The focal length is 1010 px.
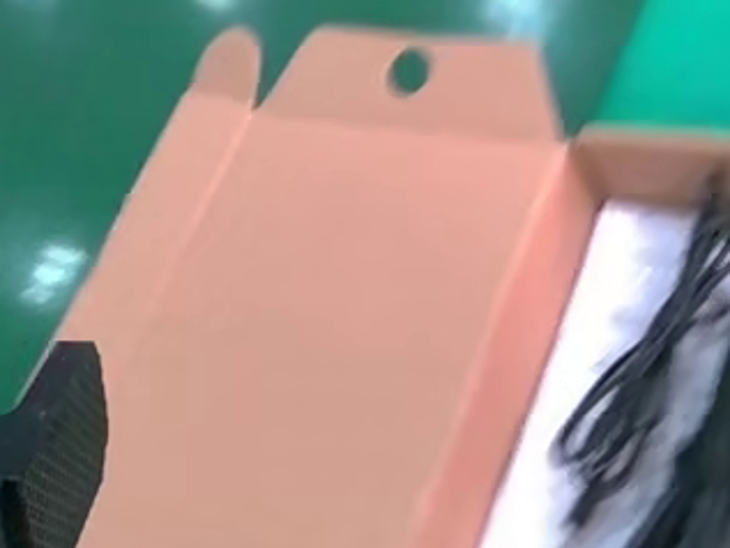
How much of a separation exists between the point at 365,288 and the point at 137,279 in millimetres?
130

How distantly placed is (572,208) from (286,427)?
0.155 m

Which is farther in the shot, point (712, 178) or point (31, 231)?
point (31, 231)

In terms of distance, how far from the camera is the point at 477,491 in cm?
40.7

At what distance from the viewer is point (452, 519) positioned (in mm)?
397

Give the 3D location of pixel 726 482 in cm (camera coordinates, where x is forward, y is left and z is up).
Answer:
(37.5, -13.7, -7.9)

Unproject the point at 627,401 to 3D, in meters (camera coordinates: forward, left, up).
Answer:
(0.409, -0.108, -0.053)

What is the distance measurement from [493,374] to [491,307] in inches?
1.06

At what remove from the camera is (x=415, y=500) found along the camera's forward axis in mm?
387

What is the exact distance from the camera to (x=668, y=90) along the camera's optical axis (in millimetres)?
468

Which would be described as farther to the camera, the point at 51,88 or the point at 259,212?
the point at 51,88

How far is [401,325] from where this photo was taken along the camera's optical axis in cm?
42.0

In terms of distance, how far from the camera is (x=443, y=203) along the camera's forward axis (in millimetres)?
437

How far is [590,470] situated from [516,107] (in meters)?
0.160

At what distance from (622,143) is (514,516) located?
16.3 cm

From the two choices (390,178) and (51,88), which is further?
(51,88)

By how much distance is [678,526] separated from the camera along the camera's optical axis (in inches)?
14.85

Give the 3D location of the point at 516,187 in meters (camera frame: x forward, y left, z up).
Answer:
(0.424, -0.064, 0.036)

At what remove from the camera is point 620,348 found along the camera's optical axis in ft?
1.384

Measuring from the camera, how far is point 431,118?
0.462 metres
